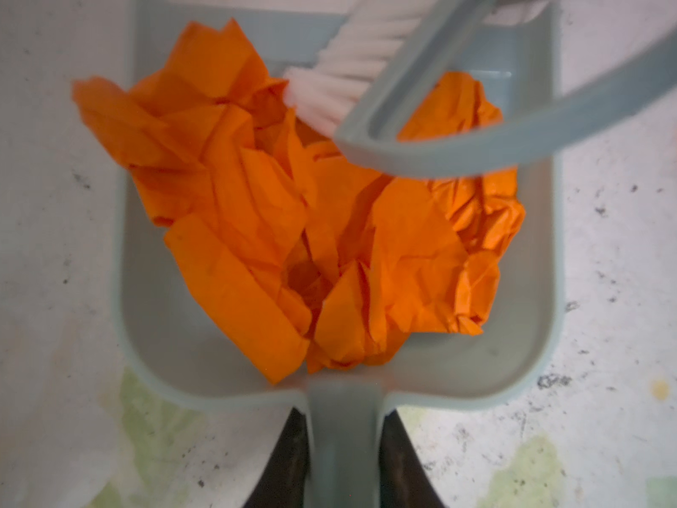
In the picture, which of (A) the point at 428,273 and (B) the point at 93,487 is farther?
(B) the point at 93,487

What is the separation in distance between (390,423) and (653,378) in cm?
11.0

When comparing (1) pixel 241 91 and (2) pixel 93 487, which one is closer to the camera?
(1) pixel 241 91

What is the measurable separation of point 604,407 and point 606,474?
0.025 m

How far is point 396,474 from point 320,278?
1.88 inches

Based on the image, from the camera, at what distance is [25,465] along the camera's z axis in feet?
0.338

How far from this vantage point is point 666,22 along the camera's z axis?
96 millimetres

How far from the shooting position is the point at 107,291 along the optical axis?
99mm

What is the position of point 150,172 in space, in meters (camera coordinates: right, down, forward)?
(-0.044, -0.018, 0.067)

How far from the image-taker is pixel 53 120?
93mm

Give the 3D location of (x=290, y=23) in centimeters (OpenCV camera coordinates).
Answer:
(-1.5, -7.0, 9.0)

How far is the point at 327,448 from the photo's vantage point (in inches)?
2.91

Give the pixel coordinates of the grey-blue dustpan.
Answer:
[154, 316]

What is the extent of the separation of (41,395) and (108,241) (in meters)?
0.055

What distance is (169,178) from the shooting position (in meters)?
0.068

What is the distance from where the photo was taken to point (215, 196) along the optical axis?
0.072 metres

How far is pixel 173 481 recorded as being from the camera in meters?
0.105
